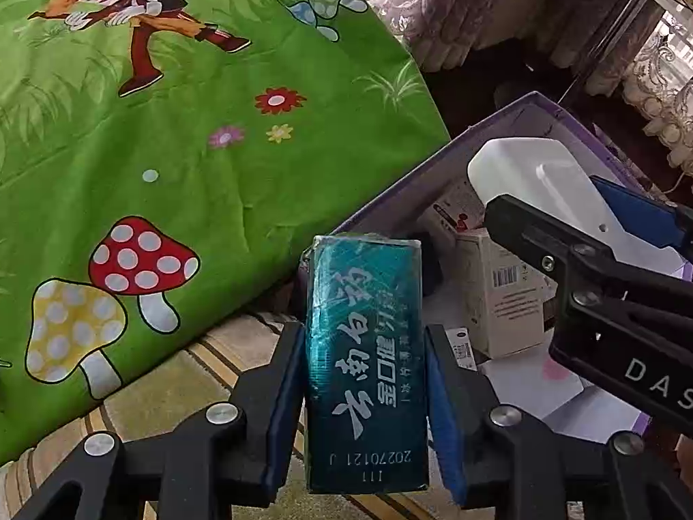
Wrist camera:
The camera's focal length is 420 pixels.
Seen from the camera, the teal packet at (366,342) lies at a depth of 10.4 centimetres.
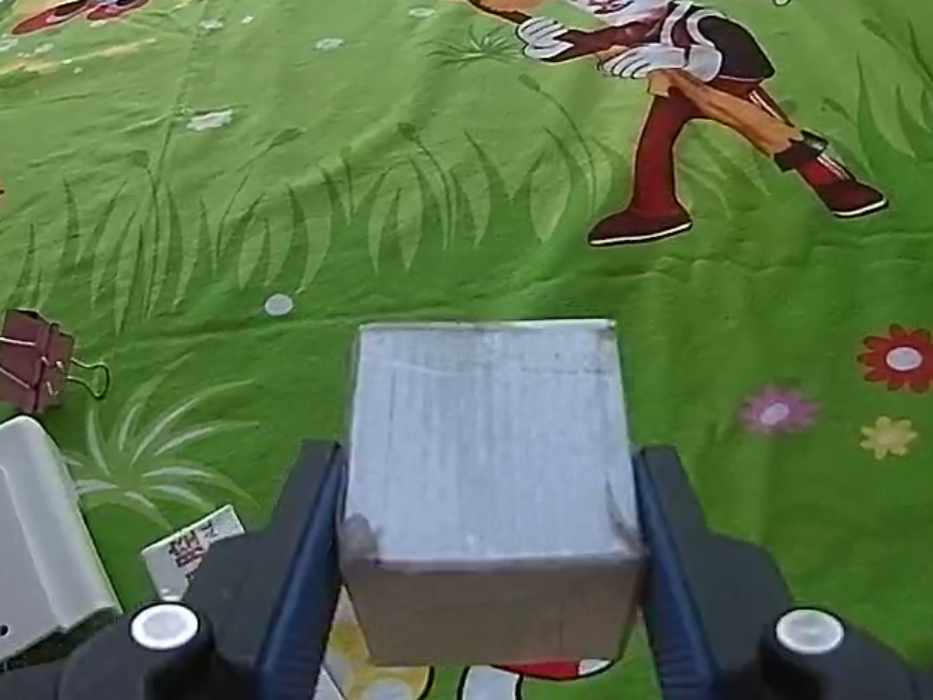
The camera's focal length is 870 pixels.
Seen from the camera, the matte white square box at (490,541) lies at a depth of 10.2 centimetres.
